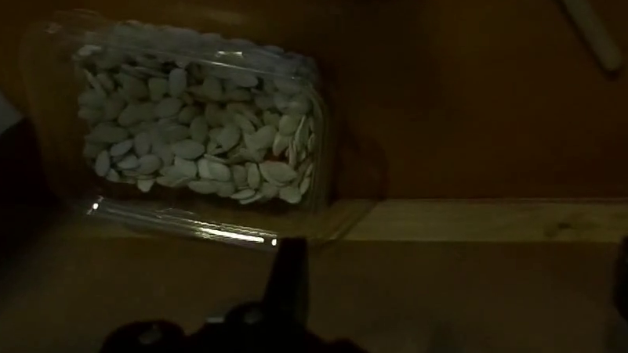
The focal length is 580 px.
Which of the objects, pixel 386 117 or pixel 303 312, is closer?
pixel 303 312

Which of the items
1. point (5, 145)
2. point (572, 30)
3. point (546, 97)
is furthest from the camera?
point (5, 145)

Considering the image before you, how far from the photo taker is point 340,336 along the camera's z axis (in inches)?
13.42

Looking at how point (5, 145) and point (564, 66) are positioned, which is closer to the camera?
point (564, 66)

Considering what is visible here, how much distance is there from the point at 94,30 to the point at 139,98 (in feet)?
0.160

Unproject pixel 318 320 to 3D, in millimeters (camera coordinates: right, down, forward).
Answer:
(3, 89, 354)

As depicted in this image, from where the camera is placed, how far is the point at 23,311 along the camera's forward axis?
0.407 m

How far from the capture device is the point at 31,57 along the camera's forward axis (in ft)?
1.251

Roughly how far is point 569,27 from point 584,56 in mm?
21

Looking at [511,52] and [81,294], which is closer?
[511,52]

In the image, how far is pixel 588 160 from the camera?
14.75 inches

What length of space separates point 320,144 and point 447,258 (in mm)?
113

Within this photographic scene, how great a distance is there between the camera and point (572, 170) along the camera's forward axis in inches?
15.02

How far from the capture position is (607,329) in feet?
1.027

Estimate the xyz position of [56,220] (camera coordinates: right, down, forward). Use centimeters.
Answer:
(-20.7, 3.6, 48.4)

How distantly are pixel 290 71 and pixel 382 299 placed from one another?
0.152m

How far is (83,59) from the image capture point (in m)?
0.369

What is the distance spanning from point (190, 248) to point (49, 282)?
0.333 feet

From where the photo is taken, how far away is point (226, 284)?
393 mm

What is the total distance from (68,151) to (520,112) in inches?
12.24

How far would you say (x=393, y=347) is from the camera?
0.328m

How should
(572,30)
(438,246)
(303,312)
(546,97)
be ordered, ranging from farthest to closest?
(438,246)
(546,97)
(572,30)
(303,312)

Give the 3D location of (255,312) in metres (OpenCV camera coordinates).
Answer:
(-0.012, 0.027, 0.115)
